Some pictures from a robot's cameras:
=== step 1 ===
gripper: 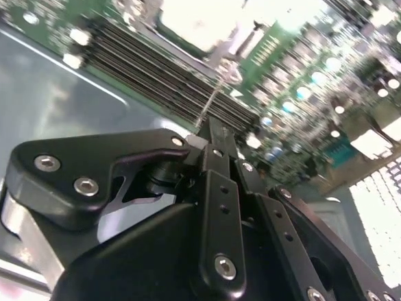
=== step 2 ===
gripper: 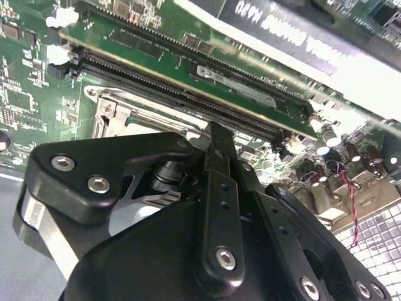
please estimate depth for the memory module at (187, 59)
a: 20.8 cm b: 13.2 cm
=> b
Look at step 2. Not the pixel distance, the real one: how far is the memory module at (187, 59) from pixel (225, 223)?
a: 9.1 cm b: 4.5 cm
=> a
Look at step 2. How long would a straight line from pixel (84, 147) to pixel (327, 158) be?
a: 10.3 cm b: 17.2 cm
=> b
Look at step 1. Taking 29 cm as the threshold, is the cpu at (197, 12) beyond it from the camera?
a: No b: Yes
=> a
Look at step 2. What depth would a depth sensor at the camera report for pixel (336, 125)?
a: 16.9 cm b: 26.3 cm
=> a
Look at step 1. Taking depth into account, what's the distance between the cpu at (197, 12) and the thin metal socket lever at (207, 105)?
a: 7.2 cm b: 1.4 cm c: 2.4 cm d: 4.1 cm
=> a
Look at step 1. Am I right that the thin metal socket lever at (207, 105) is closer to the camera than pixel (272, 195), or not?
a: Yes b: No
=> b
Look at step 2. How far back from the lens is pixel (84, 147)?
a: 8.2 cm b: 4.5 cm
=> a
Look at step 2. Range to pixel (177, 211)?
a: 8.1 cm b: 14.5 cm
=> a
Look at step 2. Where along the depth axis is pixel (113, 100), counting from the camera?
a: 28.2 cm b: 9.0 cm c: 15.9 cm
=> c
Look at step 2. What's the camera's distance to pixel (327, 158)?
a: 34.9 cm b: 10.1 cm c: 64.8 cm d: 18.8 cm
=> d
